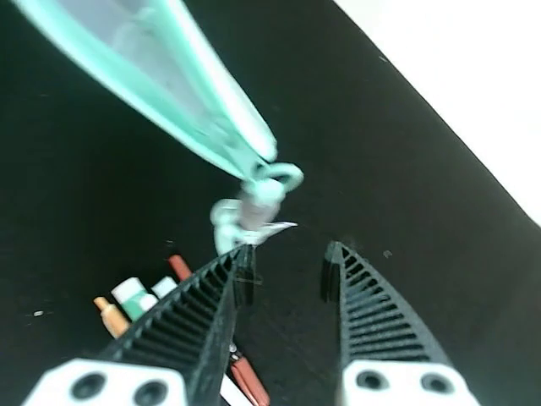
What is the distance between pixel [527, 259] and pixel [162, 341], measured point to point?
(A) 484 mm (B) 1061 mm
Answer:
A
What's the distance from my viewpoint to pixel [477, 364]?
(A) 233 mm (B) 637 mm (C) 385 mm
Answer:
C
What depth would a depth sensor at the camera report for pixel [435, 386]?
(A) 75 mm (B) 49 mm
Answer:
A
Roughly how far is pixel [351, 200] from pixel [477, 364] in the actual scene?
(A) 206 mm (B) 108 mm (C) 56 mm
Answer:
A
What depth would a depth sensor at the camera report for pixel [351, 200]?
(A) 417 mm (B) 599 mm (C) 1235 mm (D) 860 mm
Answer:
A
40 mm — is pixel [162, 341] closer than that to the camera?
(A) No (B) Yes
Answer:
A
